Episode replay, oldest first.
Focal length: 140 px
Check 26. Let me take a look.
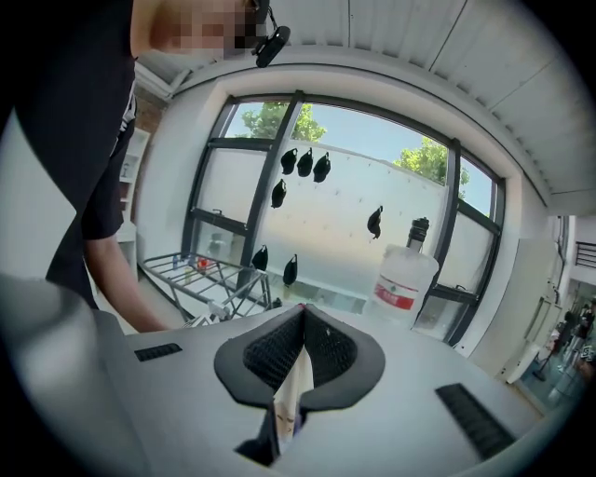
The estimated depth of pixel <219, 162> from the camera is 4.3 feet.
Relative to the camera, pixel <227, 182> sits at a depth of 4.3 feet.
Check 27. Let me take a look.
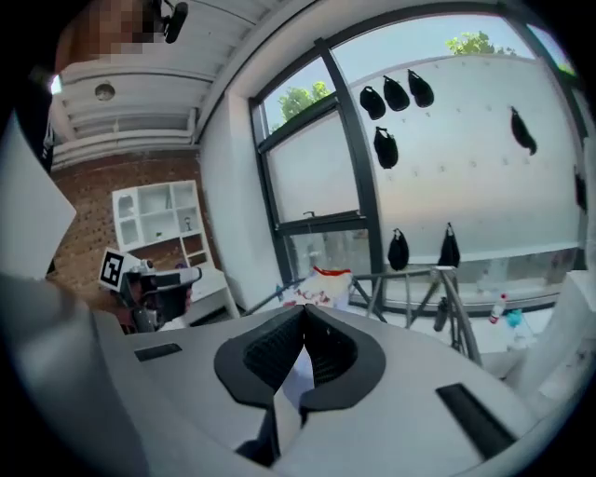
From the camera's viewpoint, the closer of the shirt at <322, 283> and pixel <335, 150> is the shirt at <322, 283>.
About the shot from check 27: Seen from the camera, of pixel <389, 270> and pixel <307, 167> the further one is pixel <307, 167>.
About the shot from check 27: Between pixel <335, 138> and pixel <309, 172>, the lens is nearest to pixel <335, 138>.
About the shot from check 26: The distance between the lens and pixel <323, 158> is 3.8 feet.
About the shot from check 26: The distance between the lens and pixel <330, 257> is 4.0 feet.
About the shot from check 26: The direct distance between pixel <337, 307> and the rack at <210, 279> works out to 4.6 feet.
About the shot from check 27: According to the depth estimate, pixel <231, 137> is 3.4 feet from the camera.
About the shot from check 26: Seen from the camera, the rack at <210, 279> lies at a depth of 4.6 feet.
